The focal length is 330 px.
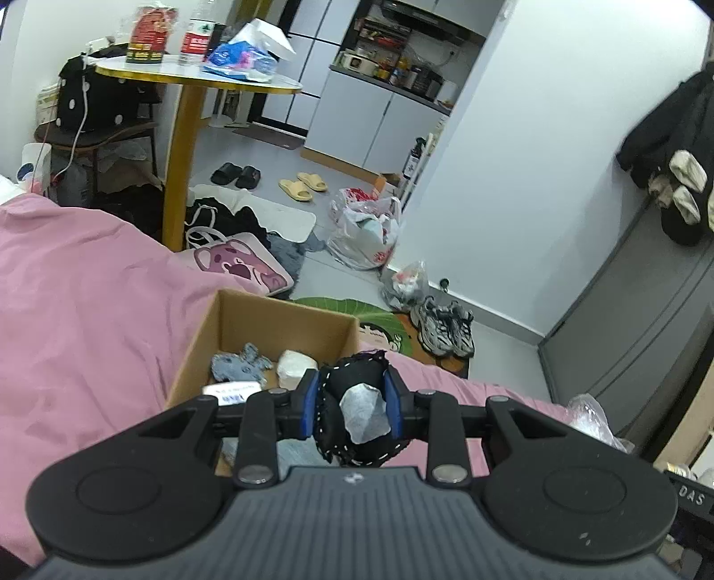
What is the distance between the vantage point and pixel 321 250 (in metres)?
1.466

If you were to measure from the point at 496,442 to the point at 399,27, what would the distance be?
2.893 meters

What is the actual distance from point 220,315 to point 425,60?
2649mm

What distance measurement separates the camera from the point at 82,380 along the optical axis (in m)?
0.261

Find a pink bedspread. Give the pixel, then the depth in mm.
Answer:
(89, 321), 313 mm

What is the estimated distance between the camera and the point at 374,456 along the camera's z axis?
0.413ft

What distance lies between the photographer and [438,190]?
1209mm

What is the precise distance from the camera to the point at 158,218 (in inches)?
39.36

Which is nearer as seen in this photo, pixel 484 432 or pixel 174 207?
pixel 484 432

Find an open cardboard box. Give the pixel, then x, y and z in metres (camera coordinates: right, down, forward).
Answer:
[250,326], at (-0.111, 0.030, 0.352)

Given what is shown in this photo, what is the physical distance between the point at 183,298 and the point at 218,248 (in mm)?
713

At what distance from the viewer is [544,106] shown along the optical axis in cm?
91.5

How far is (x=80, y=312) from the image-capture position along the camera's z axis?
0.313 meters

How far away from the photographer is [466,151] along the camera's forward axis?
1.094 meters

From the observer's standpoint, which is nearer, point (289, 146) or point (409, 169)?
point (409, 169)

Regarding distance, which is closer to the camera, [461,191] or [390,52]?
[461,191]

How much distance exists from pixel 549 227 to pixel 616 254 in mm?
385

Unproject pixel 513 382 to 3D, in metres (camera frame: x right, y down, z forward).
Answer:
(0.687, 0.355, 1.265)

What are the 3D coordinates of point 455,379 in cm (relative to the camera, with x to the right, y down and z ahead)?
(15.6, 12.1, 47.5)
